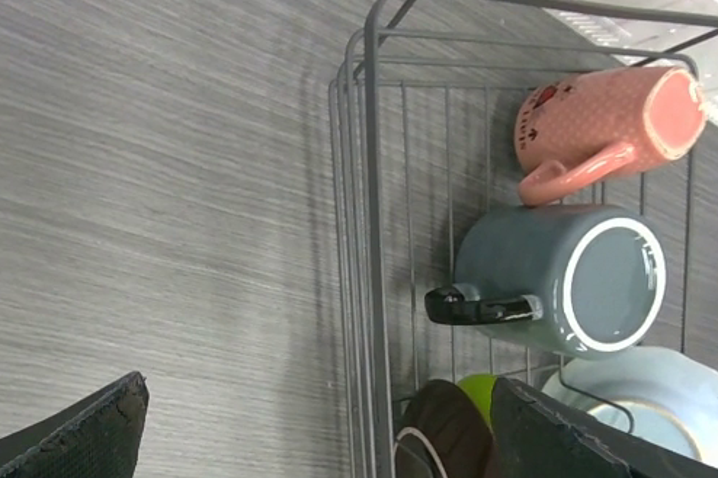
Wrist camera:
### From the middle of the image, which direction, left or right, should a sideways sweep go so that it reaches the border having never met the pink mug seen at [592, 127]?
left

### Suppose the picture is rotated 270 degrees counterclockwise. Is the white plate seen at [686, 410] then in the bottom or top half?
bottom

### Turn the image a quarter turn counterclockwise. Which of the pink mug seen at [592, 127] or the dark grey mug seen at [560, 279] would then be further left?
the pink mug

### Reading the picture downward from its upper edge, which comes last, the pink mug seen at [592, 127] or the dark grey mug seen at [560, 279]?
the dark grey mug

